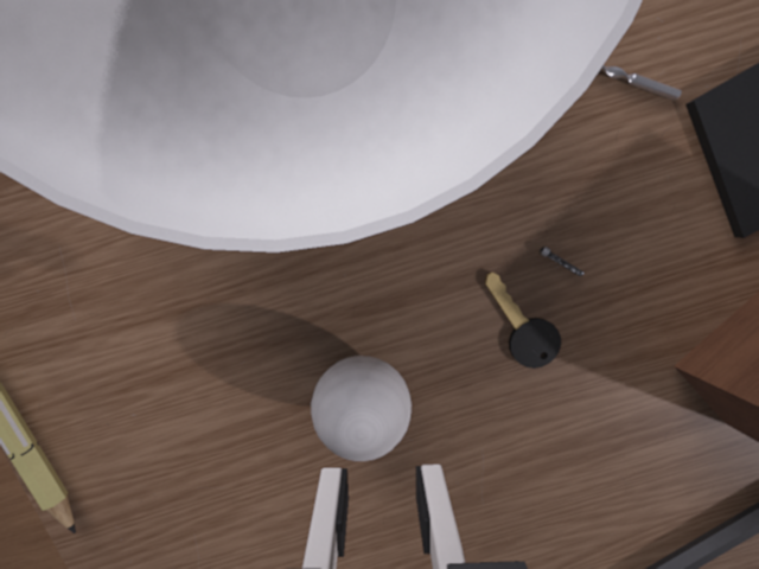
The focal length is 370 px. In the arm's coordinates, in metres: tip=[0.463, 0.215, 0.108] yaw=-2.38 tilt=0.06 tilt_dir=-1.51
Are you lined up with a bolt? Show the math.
Bolt: pixel (559, 260)
Where the gripper would land: (376, 417)
Offset right in the image ≈ 0.091 m
Offset up in the image ≈ 0.054 m
Image right, in the arm's axes = (cos(yaw), sin(yaw)) = (cos(-2.38), sin(-2.38)) = (-0.724, -0.690)
Image up, in the arm's axes = (-sin(yaw), cos(yaw)) = (0.690, -0.724)
Move = offset right · image right + offset up · image up = 0.091 · (-0.724, -0.690) + 0.054 · (0.690, -0.724) = (-0.029, -0.102) m
New position = tip + move = (0.463, 0.215) + (-0.029, -0.102) = (0.434, 0.113) m
Length of the move = √((-0.029)² + (-0.102)²) = 0.106 m
Lined up (within 0.02 m)? 0.106 ≥ 0.02, so no
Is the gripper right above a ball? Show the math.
Ball: pixel (361, 408)
Where the gripper would land: (376, 417)
Offset right in the image ≈ -0.006 m
Offset up in the image ≈ 0.004 m
Image right, in the arm's axes = (cos(yaw), sin(yaw)) = (cos(-2.38), sin(-2.38)) = (-0.724, -0.690)
Image up, in the arm's axes = (-sin(yaw), cos(yaw)) = (0.690, -0.724)
Move = offset right · image right + offset up · image up = -0.006 · (-0.724, -0.690) + 0.004 · (0.690, -0.724) = (0.007, 0.001) m
New position = tip + move = (0.463, 0.215) + (0.007, 0.001) = (0.470, 0.216) m
Length of the move = √(0.007² + 0.001²) = 0.007 m
Lined up (within 0.02 m)? 0.007 < 0.02, so yes
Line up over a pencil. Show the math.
Pencil: pixel (32, 462)
Where the gripper would land: (376, 417)
Offset right in the image ≈ -0.165 m
Offset up in the image ≈ -0.035 m
Image right, in the arm's axes = (cos(yaw), sin(yaw)) = (cos(-2.38), sin(-2.38)) = (-0.724, -0.690)
Image up, in the arm's axes = (-sin(yaw), cos(yaw)) = (0.690, -0.724)
Move = offset right · image right + offset up · image up = -0.165 · (-0.724, -0.690) + (-0.035) · (0.690, -0.724) = (0.095, 0.139) m
New position = tip + move = (0.463, 0.215) + (0.095, 0.139) = (0.558, 0.354) m
Length of the move = √(0.095² + 0.139²) = 0.168 m
Lined up to begin with (within 0.02 m)? 0.168 ≥ 0.02, so no
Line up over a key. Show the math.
Key: pixel (525, 330)
Where the gripper would land: (376, 417)
Offset right in the image ≈ 0.077 m
Offset up in the image ≈ 0.020 m
Image right, in the arm's axes = (cos(yaw), sin(yaw)) = (cos(-2.38), sin(-2.38)) = (-0.724, -0.690)
Image up, in the arm's axes = (-sin(yaw), cos(yaw)) = (0.690, -0.724)
Move = offset right · image right + offset up · image up = 0.077 · (-0.724, -0.690) + 0.020 · (0.690, -0.724) = (-0.042, -0.068) m
New position = tip + move = (0.463, 0.215) + (-0.042, -0.068) = (0.421, 0.147) m
Length of the move = √((-0.042)² + (-0.068)²) = 0.080 m
Lined up to begin with (within 0.02 m)? 0.080 ≥ 0.02, so no
